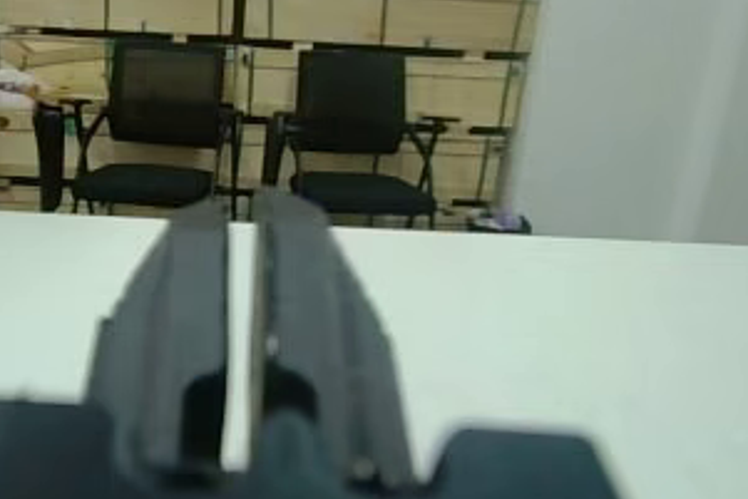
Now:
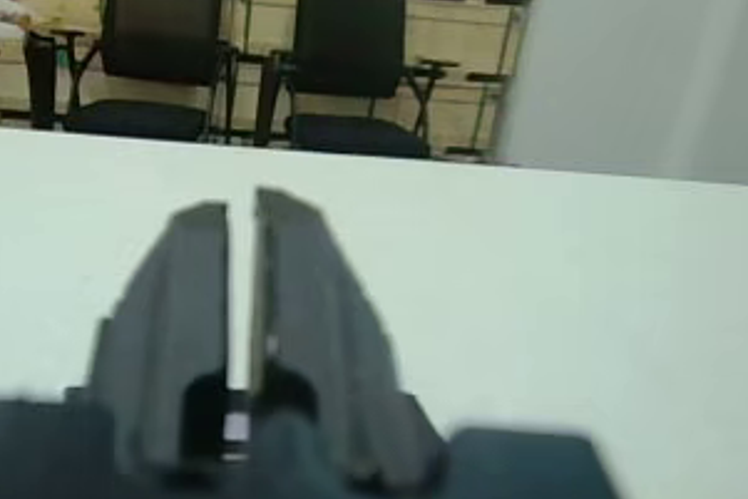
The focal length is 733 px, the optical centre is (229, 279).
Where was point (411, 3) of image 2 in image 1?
[410, 62]
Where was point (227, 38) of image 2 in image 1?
[231, 101]
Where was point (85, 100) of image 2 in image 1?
[93, 165]
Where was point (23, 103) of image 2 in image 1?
[32, 169]
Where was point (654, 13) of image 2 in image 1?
[652, 64]
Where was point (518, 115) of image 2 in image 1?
[521, 166]
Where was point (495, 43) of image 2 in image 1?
[495, 97]
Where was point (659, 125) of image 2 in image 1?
[664, 173]
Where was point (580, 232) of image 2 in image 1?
[595, 305]
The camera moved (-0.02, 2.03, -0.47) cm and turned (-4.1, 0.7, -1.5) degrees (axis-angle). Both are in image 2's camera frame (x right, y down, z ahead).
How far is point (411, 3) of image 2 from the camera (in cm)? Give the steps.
In image 1: (410, 62)
Lens distortion: small
With the camera's turn undone = (410, 62) rotated by (4.1, -0.7, 1.5) degrees = (411, 9)
Disparity in y = 9 − 3 = 6 px, too small to triangulate
Estimated depth ≈ 257.3 cm
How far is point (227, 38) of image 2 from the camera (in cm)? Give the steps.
In image 1: (231, 101)
Lens distortion: small
With the camera's turn undone = (231, 101) rotated by (4.1, -0.7, 1.5) degrees = (227, 44)
Disparity in y = 44 − 38 = 6 px, too small to triangulate
Estimated depth ≈ 259.4 cm
